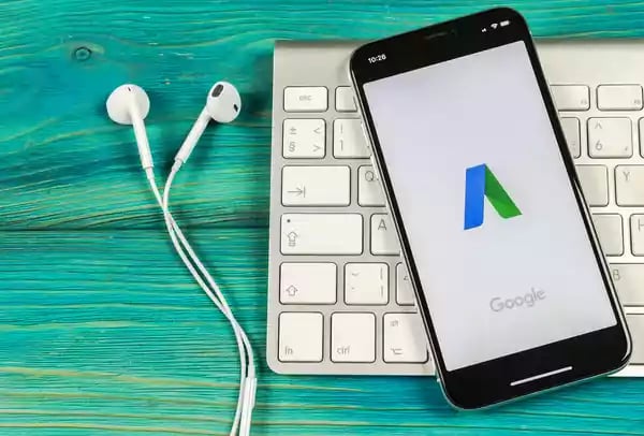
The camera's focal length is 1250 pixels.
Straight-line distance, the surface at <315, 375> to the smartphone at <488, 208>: eighty-nine millimetres.
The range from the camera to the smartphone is four hundred sixty-one millimetres.
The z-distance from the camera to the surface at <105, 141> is four hundred ninety-nine millimetres.
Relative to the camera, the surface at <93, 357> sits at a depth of four hundred seventy millimetres.
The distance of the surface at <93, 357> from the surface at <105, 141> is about eighty-eight millimetres.
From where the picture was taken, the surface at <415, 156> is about four hundred sixty-seven millimetres away.
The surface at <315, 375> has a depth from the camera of four hundred sixty-three millimetres.
